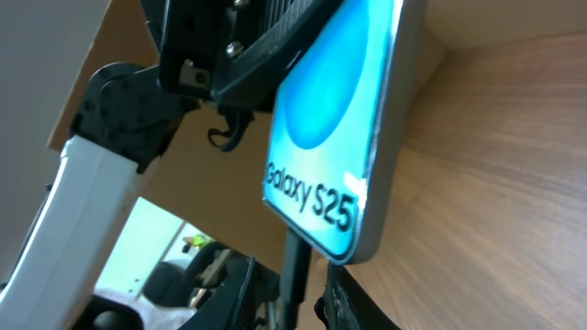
[request] How much should the hand move in the plane at right angles to the fingers to point right at the phone?
[reply] Jog 0.013 metres to the right and 0.056 metres up.
[request] What's the distance from my viewpoint to the phone?
[reply] 0.071 metres, roughly.
